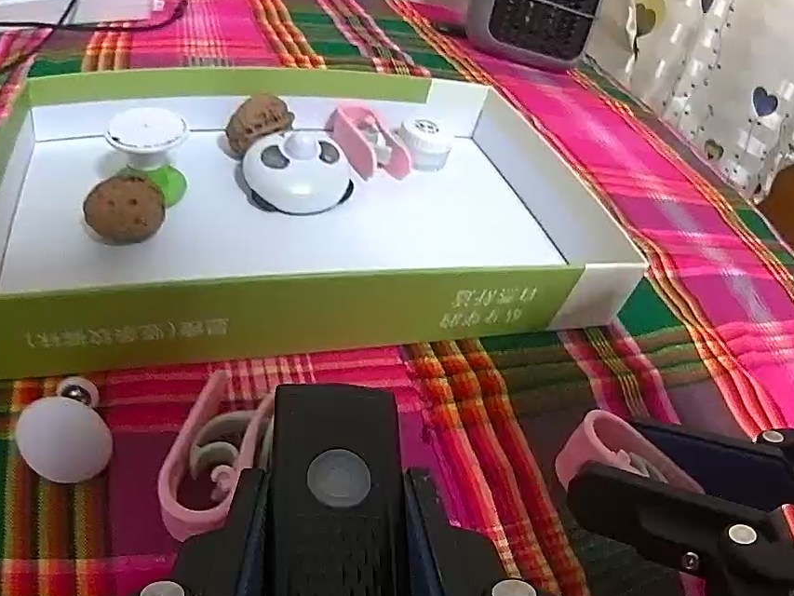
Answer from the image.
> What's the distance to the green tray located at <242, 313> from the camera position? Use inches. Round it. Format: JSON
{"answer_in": 6}
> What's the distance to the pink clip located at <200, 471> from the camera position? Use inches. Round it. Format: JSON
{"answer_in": 6}
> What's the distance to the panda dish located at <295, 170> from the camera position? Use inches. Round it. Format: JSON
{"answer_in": 9}
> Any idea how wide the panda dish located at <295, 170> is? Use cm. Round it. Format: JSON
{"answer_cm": 5}
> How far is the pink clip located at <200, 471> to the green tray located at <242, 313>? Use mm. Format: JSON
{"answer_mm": 47}
